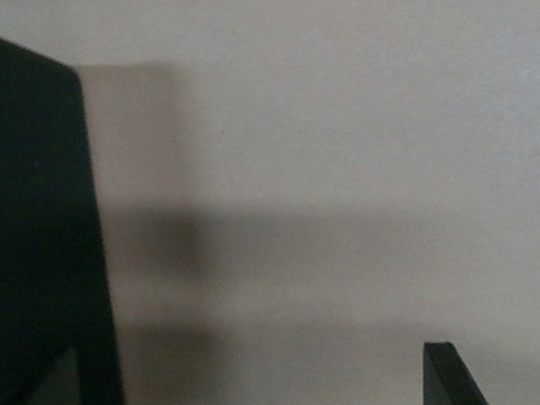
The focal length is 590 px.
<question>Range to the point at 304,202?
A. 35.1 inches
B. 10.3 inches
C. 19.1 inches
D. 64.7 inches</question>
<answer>B.</answer>
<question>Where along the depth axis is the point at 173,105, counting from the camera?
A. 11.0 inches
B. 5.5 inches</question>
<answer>A.</answer>
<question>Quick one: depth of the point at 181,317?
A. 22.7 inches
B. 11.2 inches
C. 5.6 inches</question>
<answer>B.</answer>
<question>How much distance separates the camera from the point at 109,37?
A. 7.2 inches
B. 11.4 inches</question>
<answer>B.</answer>
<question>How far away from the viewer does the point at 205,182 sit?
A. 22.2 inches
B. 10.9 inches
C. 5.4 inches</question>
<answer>B.</answer>
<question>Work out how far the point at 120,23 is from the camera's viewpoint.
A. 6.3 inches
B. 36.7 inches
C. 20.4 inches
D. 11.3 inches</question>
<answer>D.</answer>
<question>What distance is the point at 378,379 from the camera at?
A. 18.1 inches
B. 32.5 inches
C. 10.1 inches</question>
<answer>C.</answer>
